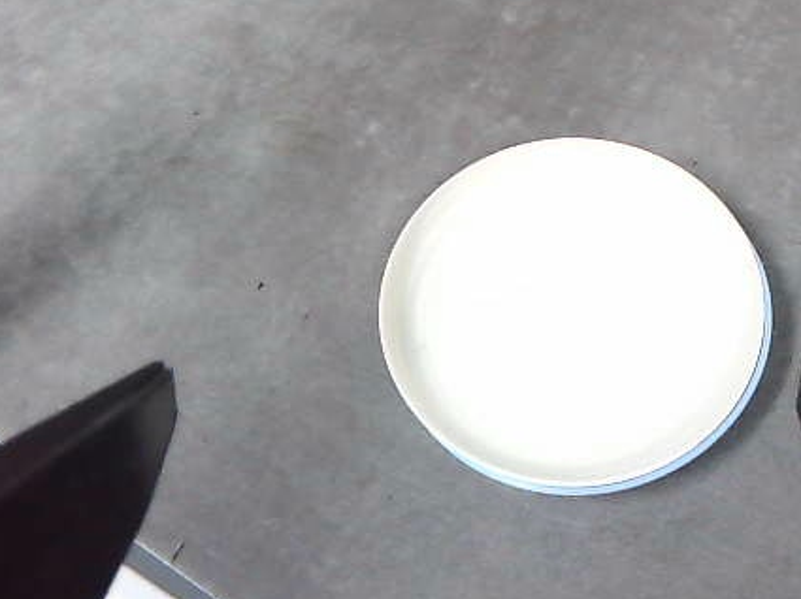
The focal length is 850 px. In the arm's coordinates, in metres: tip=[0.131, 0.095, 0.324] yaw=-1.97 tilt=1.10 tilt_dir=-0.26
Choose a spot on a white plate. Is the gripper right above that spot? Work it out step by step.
White plate: pixel (577, 317)
Spot straight below the gripper: below the image
Gap right in the image ≈ -0.026 m
Gap up in the image ≈ 0.193 m
Image right, in the arm's axes = (cos(yaw), sin(yaw)) = (cos(-1.97), sin(-1.97)) = (-0.389, -0.921)
Image up, in the arm's axes = (-sin(yaw), cos(yaw)) = (0.921, -0.389)
Move = gap right * image right + gap up * image up = -0.026 * (-0.389, -0.921) + 0.193 * (0.921, -0.389) = (0.188, -0.051) m
Target = tip + move = (0.131, 0.095) + (0.188, -0.051) = (0.319, 0.044) m
Distance to move = sqrt(0.188^2 + (-0.051)^2) = 0.195 m
Lined up (within 0.02 m)? 0.195 >= 0.02, so no
